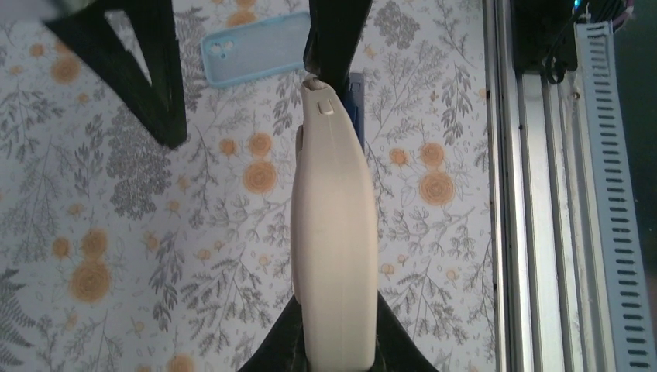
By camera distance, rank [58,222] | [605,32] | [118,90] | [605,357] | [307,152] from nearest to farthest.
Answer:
1. [307,152]
2. [118,90]
3. [605,357]
4. [58,222]
5. [605,32]

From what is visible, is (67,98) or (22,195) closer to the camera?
(22,195)

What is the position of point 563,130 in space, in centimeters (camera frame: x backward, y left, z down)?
(-38.8, -27.3, -6.4)

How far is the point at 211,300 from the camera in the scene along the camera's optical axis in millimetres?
361

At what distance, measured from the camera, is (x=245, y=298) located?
0.360 meters

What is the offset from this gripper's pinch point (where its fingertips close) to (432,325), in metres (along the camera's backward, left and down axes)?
(-0.251, -0.105, 0.112)

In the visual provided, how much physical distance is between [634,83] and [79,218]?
0.679m

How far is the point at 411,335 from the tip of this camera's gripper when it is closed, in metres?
0.035

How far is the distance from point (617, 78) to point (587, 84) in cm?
3.6

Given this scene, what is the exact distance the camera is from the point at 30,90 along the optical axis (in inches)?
17.00

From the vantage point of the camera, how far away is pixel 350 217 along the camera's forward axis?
0.211 ft

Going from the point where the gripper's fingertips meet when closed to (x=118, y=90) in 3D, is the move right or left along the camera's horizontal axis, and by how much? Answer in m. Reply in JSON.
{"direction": "left", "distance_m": 0.088}

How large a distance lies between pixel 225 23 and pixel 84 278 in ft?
1.165

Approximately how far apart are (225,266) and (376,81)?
28.3cm

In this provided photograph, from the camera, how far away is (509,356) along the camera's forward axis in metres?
0.337

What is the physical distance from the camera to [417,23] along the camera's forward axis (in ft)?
1.424

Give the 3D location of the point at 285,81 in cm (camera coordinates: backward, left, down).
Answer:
(-42.1, 5.6, -13.0)

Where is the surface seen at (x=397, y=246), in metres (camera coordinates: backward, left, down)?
(-0.367, -0.074, 0.067)

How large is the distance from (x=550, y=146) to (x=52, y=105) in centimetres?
61.6

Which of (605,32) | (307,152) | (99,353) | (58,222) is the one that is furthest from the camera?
(605,32)

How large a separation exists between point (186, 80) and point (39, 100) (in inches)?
7.57

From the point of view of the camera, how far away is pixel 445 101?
1.334 feet

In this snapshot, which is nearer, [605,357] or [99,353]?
[605,357]

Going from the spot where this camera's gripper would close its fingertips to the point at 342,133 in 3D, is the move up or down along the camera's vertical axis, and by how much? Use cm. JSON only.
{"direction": "up", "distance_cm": 4.6}

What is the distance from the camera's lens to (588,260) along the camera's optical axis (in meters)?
0.352

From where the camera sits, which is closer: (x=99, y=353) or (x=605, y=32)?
(x=99, y=353)

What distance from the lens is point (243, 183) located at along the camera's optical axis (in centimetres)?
39.1
